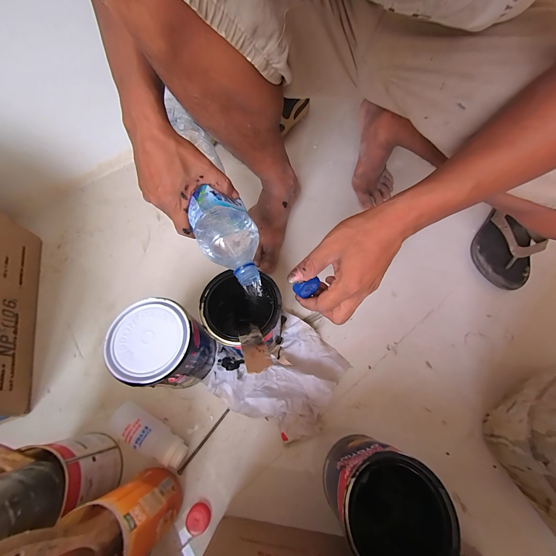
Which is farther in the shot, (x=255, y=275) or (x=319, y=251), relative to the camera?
(x=255, y=275)

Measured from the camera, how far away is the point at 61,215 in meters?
0.551

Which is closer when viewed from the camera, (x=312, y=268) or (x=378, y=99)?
(x=312, y=268)

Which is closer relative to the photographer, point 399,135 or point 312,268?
point 312,268

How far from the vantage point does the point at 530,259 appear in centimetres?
47.9

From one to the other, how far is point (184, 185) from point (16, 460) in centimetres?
36.9

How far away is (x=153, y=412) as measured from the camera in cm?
39.7

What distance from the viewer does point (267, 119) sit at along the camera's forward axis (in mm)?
320

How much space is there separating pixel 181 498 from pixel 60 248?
51.5 cm

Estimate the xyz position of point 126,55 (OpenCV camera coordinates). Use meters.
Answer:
(-0.168, -0.246, 0.279)

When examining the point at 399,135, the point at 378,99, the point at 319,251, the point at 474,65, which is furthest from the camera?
the point at 399,135

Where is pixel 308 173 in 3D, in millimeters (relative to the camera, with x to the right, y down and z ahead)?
(72, -251, 604)

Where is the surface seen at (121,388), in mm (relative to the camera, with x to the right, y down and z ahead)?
(-256, 182, 413)

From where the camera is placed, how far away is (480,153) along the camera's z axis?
8.99 inches

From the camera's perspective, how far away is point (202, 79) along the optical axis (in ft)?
0.809

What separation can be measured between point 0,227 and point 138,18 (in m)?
0.469

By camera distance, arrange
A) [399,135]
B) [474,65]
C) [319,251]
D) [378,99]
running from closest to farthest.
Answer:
[319,251], [474,65], [378,99], [399,135]

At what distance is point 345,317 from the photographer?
11.21 inches

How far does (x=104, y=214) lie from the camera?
0.563 metres

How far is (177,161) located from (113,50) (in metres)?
0.139

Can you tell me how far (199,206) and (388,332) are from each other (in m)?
0.370

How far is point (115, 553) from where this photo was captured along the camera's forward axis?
0.276m

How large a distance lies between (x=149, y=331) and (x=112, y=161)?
49.0cm
